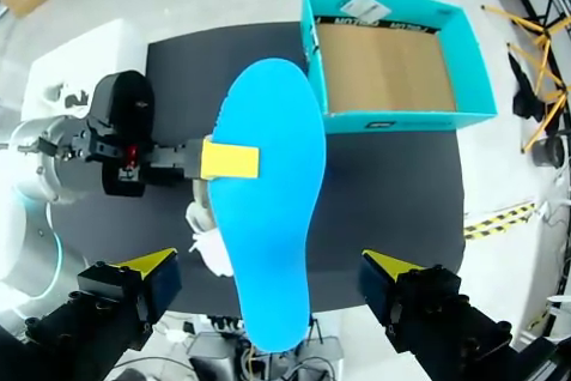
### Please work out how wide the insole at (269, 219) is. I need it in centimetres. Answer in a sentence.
For the insole at (269, 219), the width is 7.8cm.

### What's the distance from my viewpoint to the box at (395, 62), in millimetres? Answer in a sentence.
Measured from the camera, the box at (395, 62) is 539mm away.

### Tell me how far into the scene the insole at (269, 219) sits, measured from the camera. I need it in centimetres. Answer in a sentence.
The depth of the insole at (269, 219) is 18.2cm.

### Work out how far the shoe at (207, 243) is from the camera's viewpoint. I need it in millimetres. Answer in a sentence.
The distance between the lens and the shoe at (207, 243) is 471mm.

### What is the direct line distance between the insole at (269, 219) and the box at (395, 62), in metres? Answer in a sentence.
The insole at (269, 219) and the box at (395, 62) are 0.557m apart.

